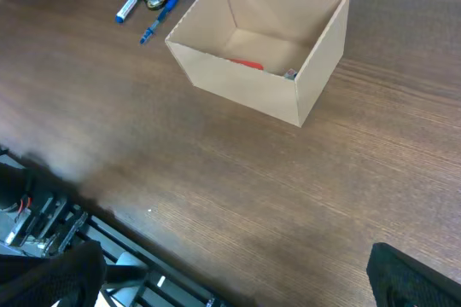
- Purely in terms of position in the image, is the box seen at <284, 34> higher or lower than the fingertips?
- The box seen at <284, 34> is higher in the image.
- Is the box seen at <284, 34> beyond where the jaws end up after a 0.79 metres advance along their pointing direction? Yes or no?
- No.
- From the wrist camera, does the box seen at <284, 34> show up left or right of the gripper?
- The box seen at <284, 34>? right.
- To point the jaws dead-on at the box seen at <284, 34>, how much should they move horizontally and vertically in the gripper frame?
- You'd move 0.071 metres right and 0.060 metres up.
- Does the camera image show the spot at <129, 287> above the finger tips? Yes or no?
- No.
